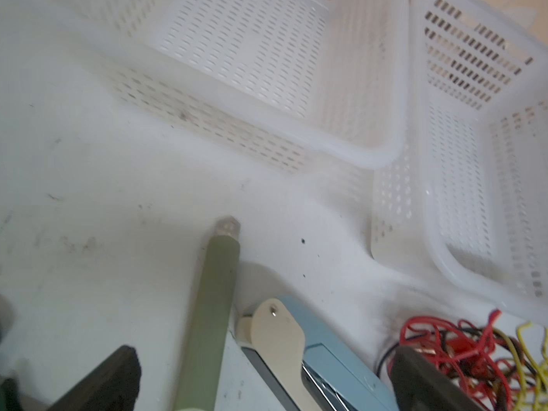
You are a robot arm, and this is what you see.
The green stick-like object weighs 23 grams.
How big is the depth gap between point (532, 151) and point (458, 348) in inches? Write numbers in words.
six inches
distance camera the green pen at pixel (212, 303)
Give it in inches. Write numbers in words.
eight inches
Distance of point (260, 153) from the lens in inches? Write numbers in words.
nine inches
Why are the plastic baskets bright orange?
They aren't orange; they're white.
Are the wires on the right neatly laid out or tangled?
The wires are tangled together in a loose bunch.
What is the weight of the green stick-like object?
The green stick-like object weighs 23 grams.
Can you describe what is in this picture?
Two white perforated plastic baskets sit on a white surface near a green stick-like object, a blue-grey and cream item, and a tangle of red, black and yellow wires, with dark gripper fingers at the bottom edge.
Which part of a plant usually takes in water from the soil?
The roots
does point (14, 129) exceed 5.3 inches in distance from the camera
yes
